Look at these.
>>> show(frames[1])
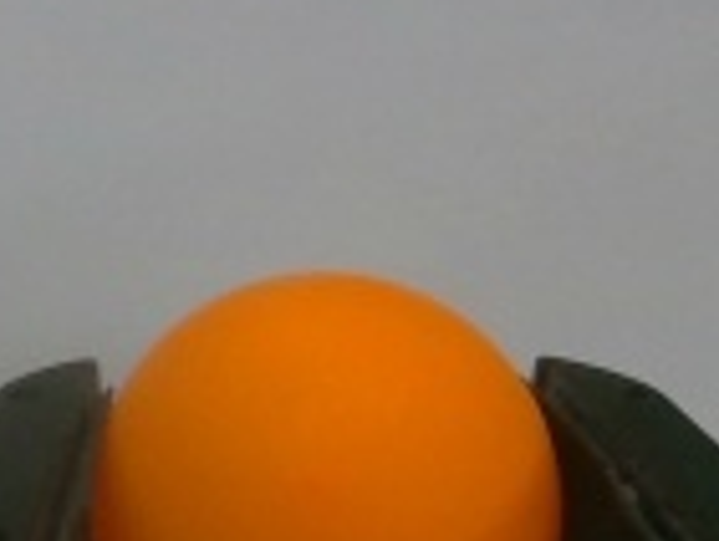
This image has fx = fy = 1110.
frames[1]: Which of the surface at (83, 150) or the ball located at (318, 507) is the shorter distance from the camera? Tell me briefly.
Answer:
Pretty sure it's the ball located at (318, 507).
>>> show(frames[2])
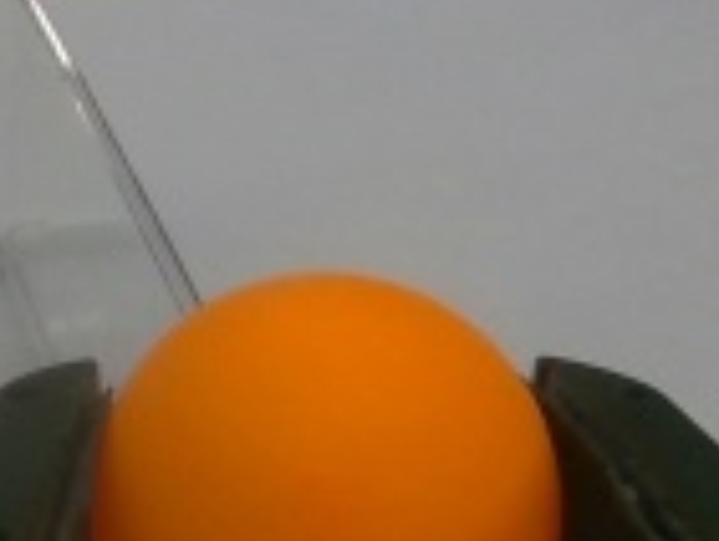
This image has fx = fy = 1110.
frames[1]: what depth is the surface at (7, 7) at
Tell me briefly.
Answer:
Depth: 31.4 centimeters.
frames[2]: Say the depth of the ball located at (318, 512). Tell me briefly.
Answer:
It's roughly 7.0 centimeters from the lens.
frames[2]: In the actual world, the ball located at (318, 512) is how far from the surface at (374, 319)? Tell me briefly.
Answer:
I'd say 1.4 centimeters.
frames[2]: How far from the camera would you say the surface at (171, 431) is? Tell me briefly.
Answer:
It's about 7.4 centimeters away.
